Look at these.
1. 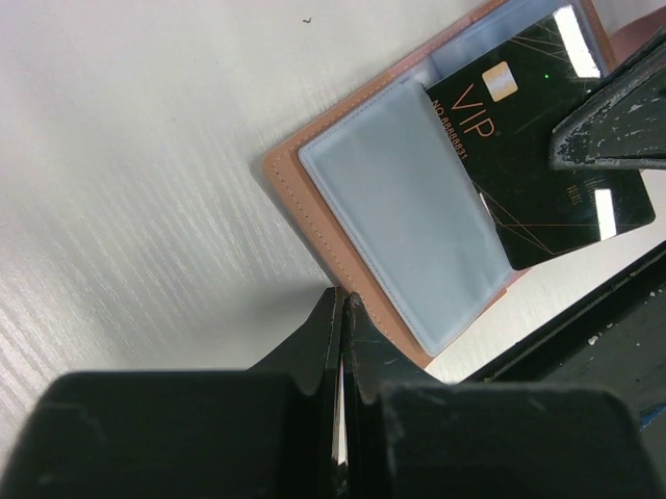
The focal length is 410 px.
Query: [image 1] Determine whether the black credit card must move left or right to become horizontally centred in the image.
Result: left
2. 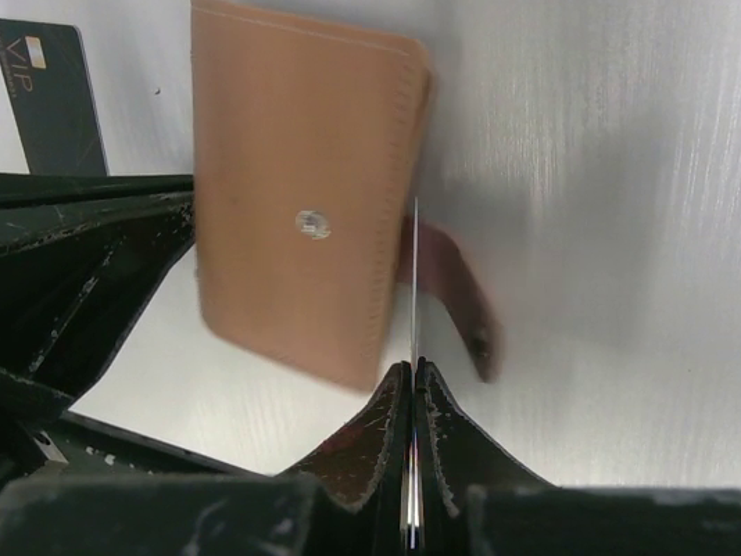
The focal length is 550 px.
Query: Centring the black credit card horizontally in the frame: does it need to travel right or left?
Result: right
